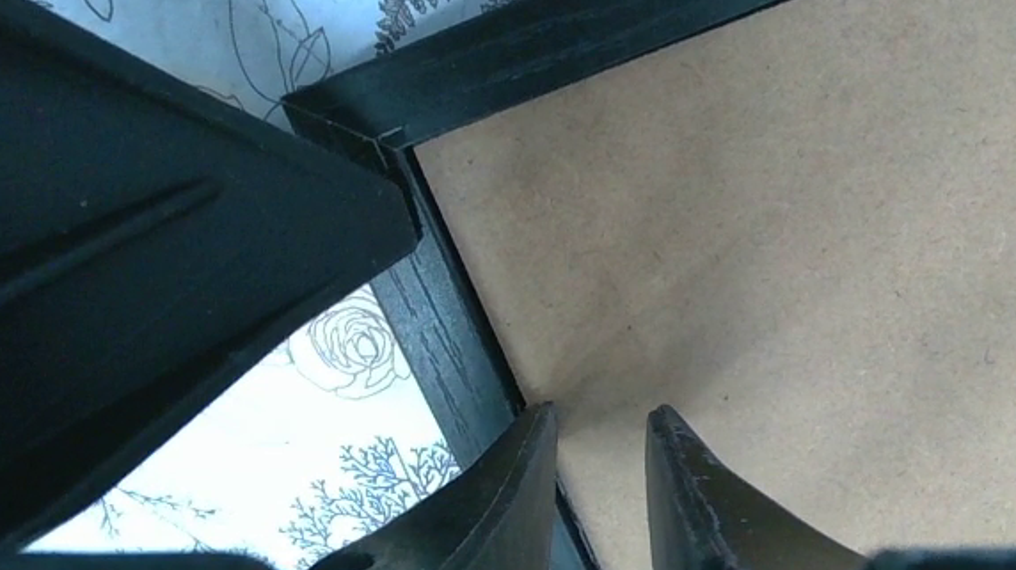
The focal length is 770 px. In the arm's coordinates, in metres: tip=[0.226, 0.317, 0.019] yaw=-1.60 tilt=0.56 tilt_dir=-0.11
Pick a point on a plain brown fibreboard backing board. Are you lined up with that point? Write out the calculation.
Plain brown fibreboard backing board: at (926, 226)
Going straight down, the gripper lands at: (597, 408)
Offset right in the picture ≈ 0.063 m
Offset up in the picture ≈ 0.037 m
Picture right, in the arm's axes = (cos(yaw), sin(yaw)) = (cos(-1.60), sin(-1.60)) = (-0.029, -1.000)
Picture up, in the arm's axes = (-sin(yaw), cos(yaw)) = (1.000, -0.029)
Move = offset right * picture right + offset up * picture up = 0.063 * (-0.029, -1.000) + 0.037 * (1.000, -0.029) = (0.035, -0.064) m
New position = tip + move = (0.226, 0.317) + (0.035, -0.064) = (0.261, 0.253) m
Length of the move = sqrt(0.035^2 + (-0.064)^2) = 0.073 m
Lined up (within 0.02 m)? 0.073 >= 0.02, so no
